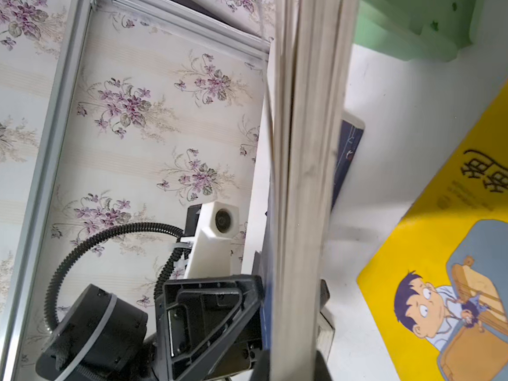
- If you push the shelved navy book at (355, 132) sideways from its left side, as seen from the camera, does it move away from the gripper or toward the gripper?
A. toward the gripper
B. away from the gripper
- B
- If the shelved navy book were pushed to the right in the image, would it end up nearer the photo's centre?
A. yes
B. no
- B
